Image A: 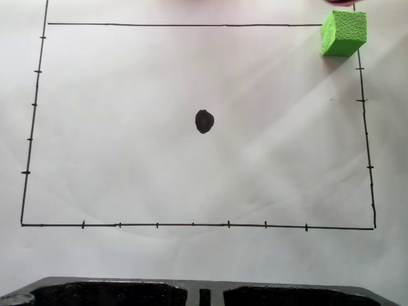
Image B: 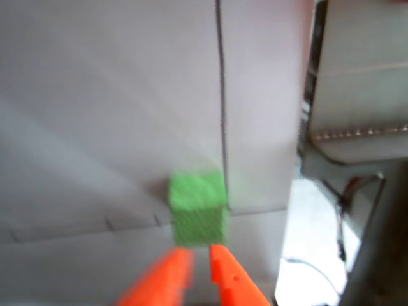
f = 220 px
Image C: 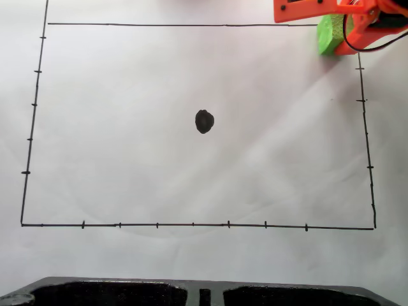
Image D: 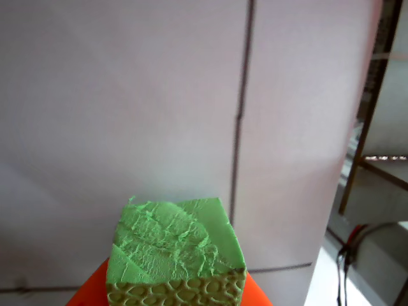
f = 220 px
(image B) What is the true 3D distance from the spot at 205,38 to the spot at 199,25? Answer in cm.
0.8
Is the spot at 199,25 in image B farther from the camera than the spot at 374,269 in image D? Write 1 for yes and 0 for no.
0
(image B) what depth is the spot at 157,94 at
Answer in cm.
17.0
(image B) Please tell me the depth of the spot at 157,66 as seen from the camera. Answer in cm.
15.9
